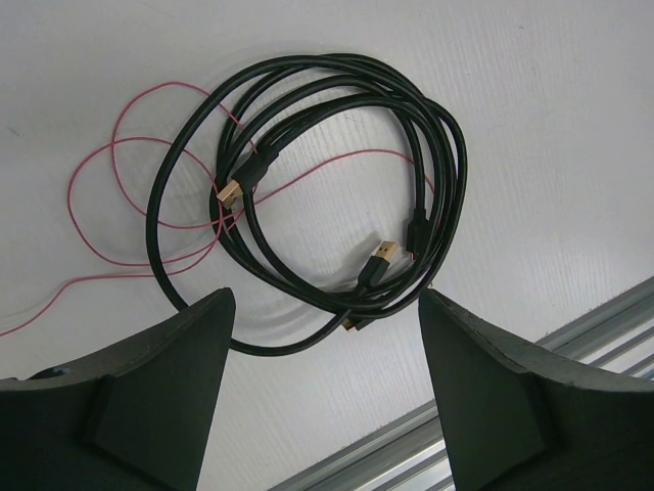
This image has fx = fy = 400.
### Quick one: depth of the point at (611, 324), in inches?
13.5 inches.

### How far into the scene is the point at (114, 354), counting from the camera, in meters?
0.086 meters.

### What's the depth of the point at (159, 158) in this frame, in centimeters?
20.5 centimeters.

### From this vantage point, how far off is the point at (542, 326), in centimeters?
31.7 centimeters.

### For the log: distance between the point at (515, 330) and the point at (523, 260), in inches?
2.2 inches.

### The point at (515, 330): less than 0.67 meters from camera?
Yes.

